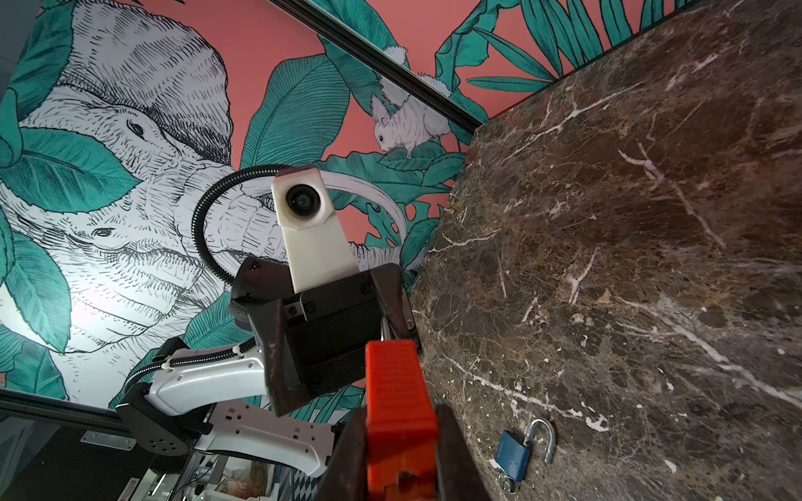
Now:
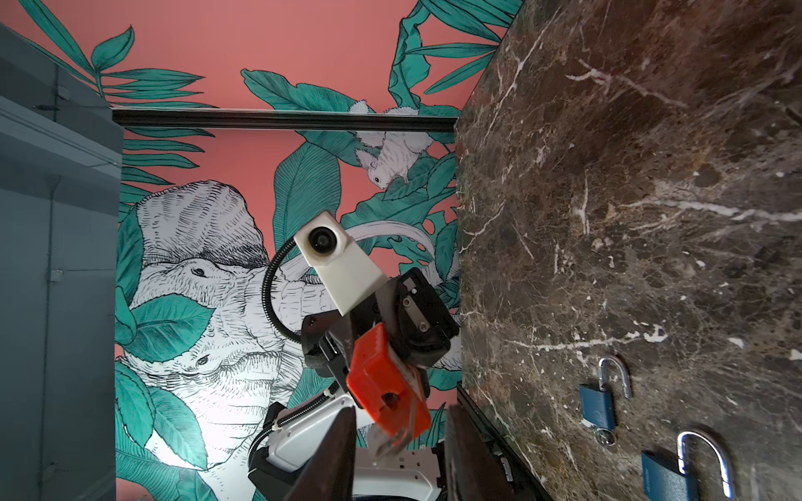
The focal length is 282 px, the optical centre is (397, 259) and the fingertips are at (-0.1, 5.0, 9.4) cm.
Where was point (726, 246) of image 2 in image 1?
[701, 384]
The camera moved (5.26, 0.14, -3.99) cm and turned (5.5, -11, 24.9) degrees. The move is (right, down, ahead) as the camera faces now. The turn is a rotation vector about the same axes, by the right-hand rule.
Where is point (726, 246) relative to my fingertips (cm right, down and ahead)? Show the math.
Same point in image 1: (701, 384)
Lens distortion: small
Corrected for the turn = (701, 384) rotated by (-5.5, 11, -24.9) degrees = (908, 256)
Disparity in x = 908 - 726 = 182 px
Pixels from centre = 908 - 397 = 511 px
Depth = (focal length · move right - pixels from centre · move ahead) / disparity = (282 · 5.26 - 511 · (-3.99)) / 182 = (1483.32 - (-2038.89)) / 182 = 3522.21 / 182 = 19.4 cm
Right of the camera = (x - centre x) · depth / focal length = (726 - 397) · 19.4 / 282 = 22.6 cm
Down from the camera = (y - centre y) · depth / focal length = (246 - 259) · 19.4 / 282 = -0.9 cm
Offset = (right, down, depth) - fingertips = (22.6, -0.9, 19.4) - (-0.1, 5.0, 9.4) = (22.7, -5.9, 10.0) cm
Would the fingertips close on that exact spot? no
